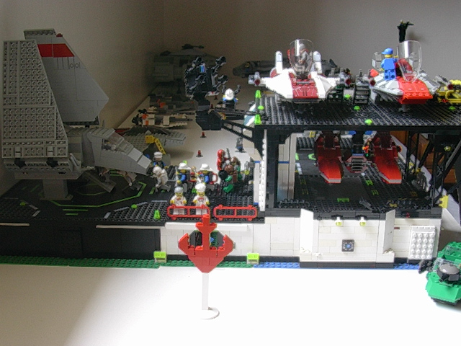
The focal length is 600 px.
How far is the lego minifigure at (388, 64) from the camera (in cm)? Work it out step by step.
Endpoints: (387, 48), (389, 80)
Actual span: about 4.4 cm
Apparent span = sqrt((389 - 387)^2 + (80 - 48)^2) = 32 px
Distance = focal length * actual span / apparent span = 600 * 4.4 / 32 = 82.5 cm
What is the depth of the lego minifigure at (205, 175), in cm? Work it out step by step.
Endpoints: (206, 163), (206, 190)
Actual span: about 4.1 cm
Apparent span = 190 - 163 = 27 px
Distance = focal length * actual span / apparent span = 600 * 4.1 / 27 = 91.1 cm
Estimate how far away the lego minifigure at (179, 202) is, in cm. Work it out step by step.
Endpoints: (178, 186), (178, 214)
Actual span: about 4.0 cm
Apparent span = 214 - 186 = 28 px
Distance = focal length * actual span / apparent span = 600 * 4.0 / 28 = 85.7 cm
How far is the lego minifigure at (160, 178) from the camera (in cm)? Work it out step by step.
Endpoints: (158, 166), (163, 190)
Actual span: about 3.8 cm
Apparent span = sqrt((163 - 158)^2 + (190 - 166)^2) = 25 px
Distance = focal length * actual span / apparent span = 600 * 3.8 / 25 = 91.2 cm
